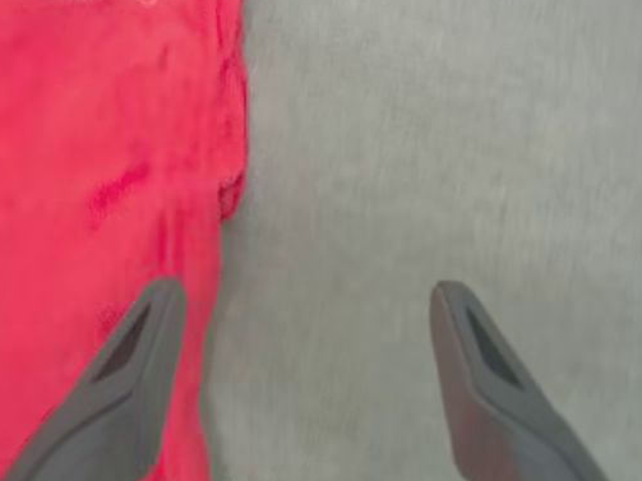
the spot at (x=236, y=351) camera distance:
9 in.
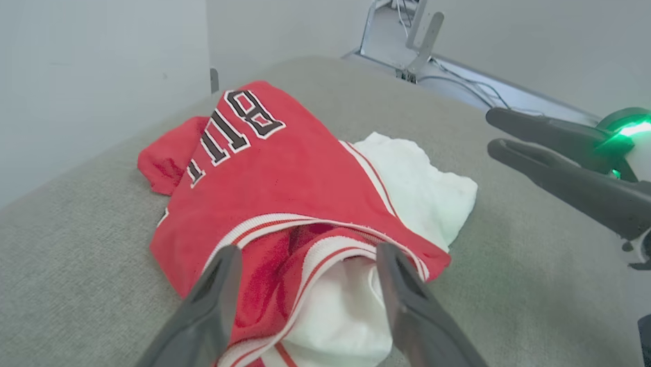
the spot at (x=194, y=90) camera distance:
21 in.
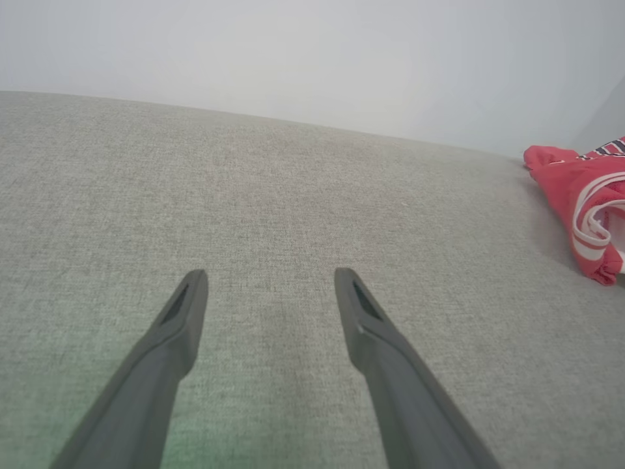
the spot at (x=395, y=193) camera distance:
10 in.
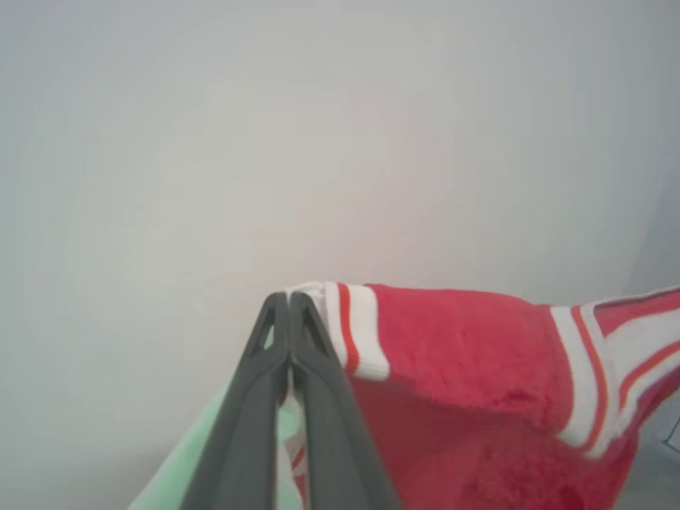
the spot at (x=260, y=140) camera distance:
9 in.
